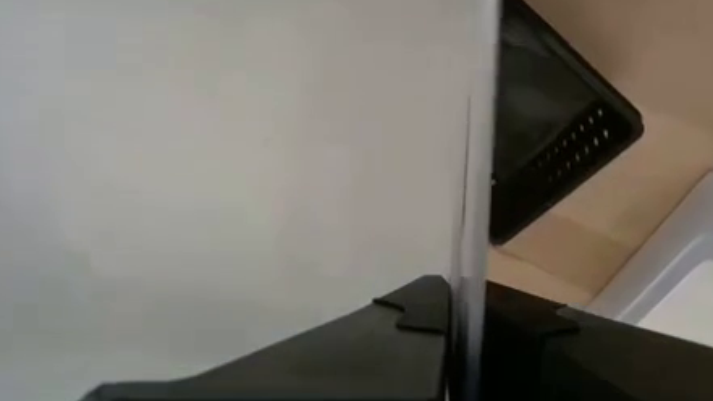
Checking: how far is the surface at <498, 159> from my camera right now, in inches? Tell me briefly. Approximately 13.2 inches.
So how far away from us is the surface at <681, 282> in this picture, in inches? Tell me briefly. 12.7 inches or so.
Give me the range from the camera to the surface at <618, 220>. In inches, please. Tell me briefly. Estimated at 13.2 inches.
Kindly provide the distance between the surface at <681, 282> and the surface at <696, 4>. In inches, please. Tell me briefly. Looks like 6.8 inches.
For this image, is the surface at <544, 54> less than 20 inches away from the camera? yes
Distance of the surface at <177, 232> relative to the surface at <618, 220>, in inches? Tell me briefly. It comes to 10.9 inches.
In this picture, how far from the camera is the surface at <696, 4>, in inches? Tell me briefly. It's 10.2 inches away.
If I drew a straight line from the surface at <544, 54> to the surface at <498, 159>, how long would it be, in inches? Tell me briefly. 2.8 inches or so.
